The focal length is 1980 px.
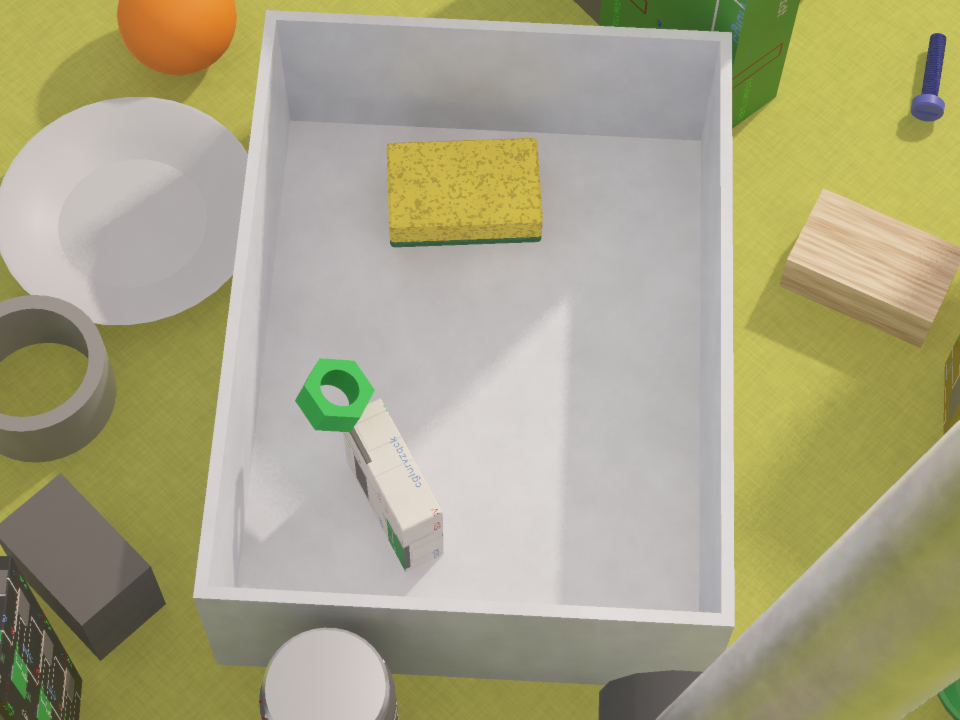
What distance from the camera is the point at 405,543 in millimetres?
1184

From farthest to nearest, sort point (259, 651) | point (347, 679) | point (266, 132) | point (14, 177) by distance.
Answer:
point (14, 177)
point (266, 132)
point (259, 651)
point (347, 679)

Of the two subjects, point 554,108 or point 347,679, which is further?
point 554,108

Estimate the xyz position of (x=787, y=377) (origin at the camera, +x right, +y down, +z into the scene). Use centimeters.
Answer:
(20.1, 1.1, 129.2)

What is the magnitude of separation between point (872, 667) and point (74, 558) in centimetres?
59.1

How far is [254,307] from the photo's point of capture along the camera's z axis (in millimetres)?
1236

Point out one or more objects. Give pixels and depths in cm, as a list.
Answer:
- box (395, 487): 117.6 cm
- plate (125, 209): 134.1 cm

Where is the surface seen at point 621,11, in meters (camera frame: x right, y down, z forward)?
(0.099, -0.243, 1.375)

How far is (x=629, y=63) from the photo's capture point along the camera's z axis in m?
1.293

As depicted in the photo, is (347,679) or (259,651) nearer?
(347,679)

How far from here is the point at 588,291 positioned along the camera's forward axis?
4.319 ft

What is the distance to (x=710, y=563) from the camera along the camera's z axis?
1165mm

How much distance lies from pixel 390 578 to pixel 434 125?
1.092 feet

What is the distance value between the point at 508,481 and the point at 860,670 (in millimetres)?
553

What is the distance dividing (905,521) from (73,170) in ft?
2.739

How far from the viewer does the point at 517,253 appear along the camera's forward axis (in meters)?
1.329

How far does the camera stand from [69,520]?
1.173 m

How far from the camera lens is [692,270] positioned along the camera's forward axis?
4.344 ft
